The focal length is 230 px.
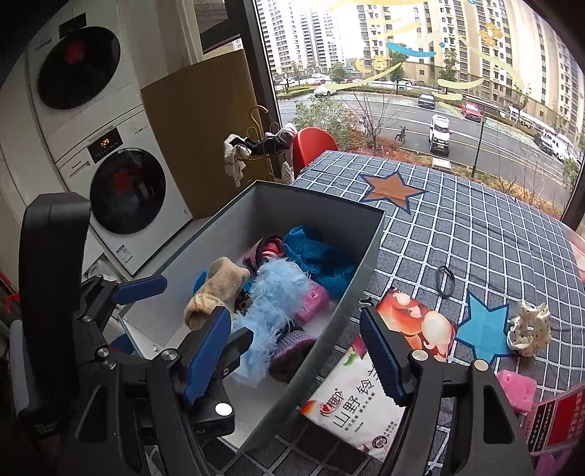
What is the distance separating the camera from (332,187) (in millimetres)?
461

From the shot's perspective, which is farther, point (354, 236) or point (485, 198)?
point (485, 198)

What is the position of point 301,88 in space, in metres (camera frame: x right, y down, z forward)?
(0.040, -0.821, 0.931)

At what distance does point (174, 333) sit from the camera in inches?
11.11

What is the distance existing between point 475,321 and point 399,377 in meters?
0.254

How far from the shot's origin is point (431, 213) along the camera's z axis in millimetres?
365

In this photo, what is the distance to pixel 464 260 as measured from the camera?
28.3 cm

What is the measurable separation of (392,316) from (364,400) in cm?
8.2

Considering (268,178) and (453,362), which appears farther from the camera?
(268,178)

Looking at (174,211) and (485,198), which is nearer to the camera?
(485,198)

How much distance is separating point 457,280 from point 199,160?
1291 millimetres

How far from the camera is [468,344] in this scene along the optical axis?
0.199 m

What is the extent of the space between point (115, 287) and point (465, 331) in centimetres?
37.2

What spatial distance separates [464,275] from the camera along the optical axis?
0.868ft

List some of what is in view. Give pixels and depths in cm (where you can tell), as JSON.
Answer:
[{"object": "snack bag", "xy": [358, 401], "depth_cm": 14.3}, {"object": "black hair tie", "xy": [446, 280]}, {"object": "beige knit sock", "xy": [216, 289], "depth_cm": 20.9}, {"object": "pink sponge", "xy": [517, 392]}, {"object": "grey open box", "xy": [369, 256]}, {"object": "cream scrunchie", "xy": [528, 327]}]

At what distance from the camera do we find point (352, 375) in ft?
0.521

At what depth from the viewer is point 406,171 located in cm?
46.6

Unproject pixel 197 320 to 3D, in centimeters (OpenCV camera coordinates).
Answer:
(-9.2, 6.6, 19.5)
